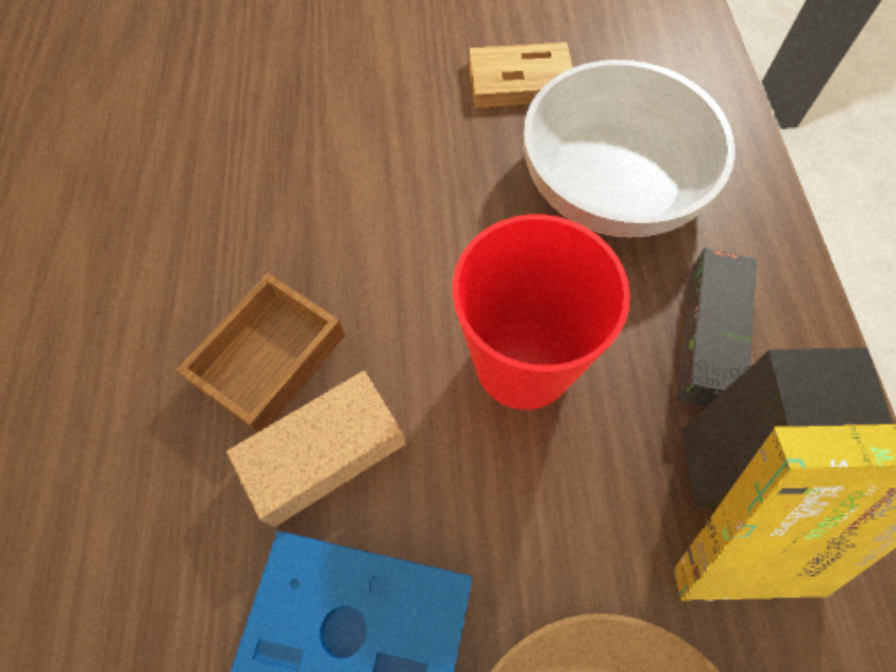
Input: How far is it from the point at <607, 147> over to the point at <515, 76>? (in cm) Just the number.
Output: 10
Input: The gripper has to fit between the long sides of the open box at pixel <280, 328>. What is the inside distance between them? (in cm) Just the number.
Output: 5
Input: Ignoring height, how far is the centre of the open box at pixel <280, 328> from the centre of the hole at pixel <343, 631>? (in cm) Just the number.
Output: 17
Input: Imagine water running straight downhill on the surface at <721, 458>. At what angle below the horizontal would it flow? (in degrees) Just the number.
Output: 90
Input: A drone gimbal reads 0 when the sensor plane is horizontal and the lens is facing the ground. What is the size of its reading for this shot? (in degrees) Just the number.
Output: 24
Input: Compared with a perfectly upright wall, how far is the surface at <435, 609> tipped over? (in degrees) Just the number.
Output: 90
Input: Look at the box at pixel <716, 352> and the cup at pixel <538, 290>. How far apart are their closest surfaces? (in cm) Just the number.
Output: 6
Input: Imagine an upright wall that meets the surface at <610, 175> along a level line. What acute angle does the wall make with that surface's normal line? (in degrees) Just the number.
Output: 0
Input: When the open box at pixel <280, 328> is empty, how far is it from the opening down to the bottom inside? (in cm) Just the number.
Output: 2
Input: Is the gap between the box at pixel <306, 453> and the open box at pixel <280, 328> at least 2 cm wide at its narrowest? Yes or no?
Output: No.
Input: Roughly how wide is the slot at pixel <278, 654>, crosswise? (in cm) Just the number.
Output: 1
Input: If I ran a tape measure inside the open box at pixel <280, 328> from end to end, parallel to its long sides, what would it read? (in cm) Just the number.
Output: 7
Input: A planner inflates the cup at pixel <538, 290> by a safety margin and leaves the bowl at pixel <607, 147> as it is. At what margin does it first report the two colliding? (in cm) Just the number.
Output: 6
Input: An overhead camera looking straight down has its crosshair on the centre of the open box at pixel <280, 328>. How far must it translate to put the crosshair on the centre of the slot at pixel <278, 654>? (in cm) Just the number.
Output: 17
